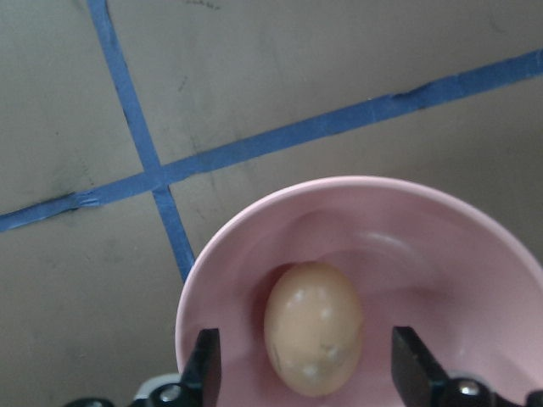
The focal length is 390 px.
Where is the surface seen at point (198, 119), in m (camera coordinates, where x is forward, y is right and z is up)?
(0.191, -0.037, 0.040)

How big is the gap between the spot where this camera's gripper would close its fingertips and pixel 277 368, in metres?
0.018

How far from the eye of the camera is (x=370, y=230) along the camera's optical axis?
0.550 ft

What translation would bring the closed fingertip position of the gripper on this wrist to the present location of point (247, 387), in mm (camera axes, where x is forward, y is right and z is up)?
(13, -24, -23)

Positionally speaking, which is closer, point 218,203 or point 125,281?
point 218,203

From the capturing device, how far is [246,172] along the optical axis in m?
0.190

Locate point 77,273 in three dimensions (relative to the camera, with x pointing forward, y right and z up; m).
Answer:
(0.225, -0.113, -0.041)

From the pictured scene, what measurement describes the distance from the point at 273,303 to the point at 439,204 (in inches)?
3.23

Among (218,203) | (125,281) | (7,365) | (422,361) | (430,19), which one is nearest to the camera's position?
(422,361)

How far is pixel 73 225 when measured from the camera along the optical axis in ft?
0.721

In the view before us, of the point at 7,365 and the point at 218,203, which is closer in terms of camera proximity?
the point at 218,203

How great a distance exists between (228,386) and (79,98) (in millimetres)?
161

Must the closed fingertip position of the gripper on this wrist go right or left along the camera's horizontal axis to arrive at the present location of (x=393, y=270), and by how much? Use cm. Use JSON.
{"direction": "right", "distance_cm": 4.1}

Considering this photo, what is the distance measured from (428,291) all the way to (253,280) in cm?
7.7

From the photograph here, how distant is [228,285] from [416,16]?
136 mm

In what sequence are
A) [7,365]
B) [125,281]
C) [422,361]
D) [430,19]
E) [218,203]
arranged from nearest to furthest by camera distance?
[422,361] < [430,19] < [218,203] < [125,281] < [7,365]

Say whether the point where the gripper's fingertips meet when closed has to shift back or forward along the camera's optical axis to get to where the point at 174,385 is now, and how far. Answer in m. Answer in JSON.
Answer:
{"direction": "back", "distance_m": 0.049}

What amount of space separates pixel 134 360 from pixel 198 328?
0.314 feet

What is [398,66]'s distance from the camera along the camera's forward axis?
16.6cm

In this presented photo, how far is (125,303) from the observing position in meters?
0.221

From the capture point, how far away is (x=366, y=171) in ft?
0.576

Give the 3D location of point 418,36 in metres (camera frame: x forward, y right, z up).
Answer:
(0.162, 0.059, 0.069)

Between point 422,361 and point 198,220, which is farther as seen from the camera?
point 198,220

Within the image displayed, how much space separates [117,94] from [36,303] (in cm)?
13.7

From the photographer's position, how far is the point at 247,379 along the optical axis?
0.574 feet

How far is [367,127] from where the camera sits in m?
0.172

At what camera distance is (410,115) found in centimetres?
16.8
